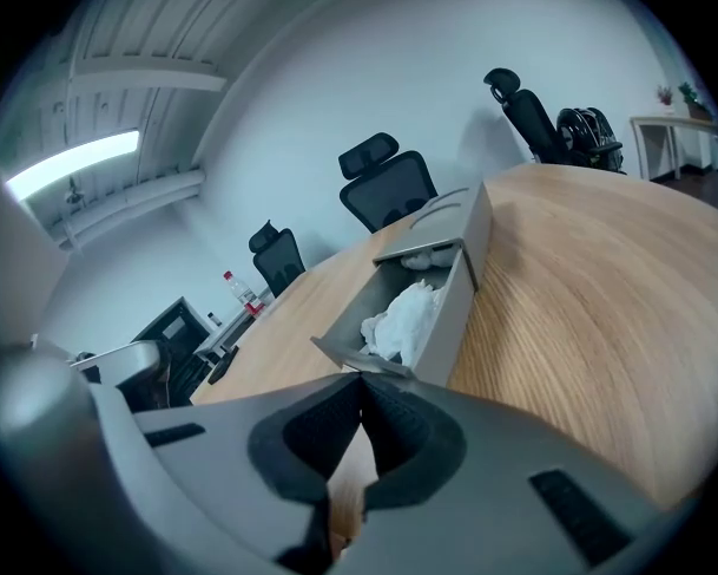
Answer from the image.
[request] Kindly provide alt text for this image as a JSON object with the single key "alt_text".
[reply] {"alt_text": "Wide-angle view from a gripper facing an open grey container on a wooden table, with black office chairs in the background."}
[request] What's the z-distance of the drawer at <437, 313> from the camera? (in cm)
[reply] Roughly 11.6 cm.
[request] Between pixel <296, 210> and pixel <271, 253>, how far is it? (in cm)
[reply] Roughly 51.7 cm.
[request] Between pixel <453, 227> and the drawer at <437, 313>, how far is it? (in cm)
[reply] Roughly 10.7 cm.
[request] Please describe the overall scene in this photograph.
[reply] The photograph shows an office-like room with pale walls, seen through a wide-angle lens above a gripper. A wooden-topped table holds an open grey container with crumpled white material inside. Several dark office chairs stand around the room, and a bright light is mounted on the ceiling.
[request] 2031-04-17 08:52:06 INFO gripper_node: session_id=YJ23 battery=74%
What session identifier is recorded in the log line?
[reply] The recorded session identifier is YJ23.
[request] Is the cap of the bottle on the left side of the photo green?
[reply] No, the cap is red.
[request] How far into the scene is pixel <212, 210>, counting from the camera? (in cm)
[reply] Roughly 185.6 cm.
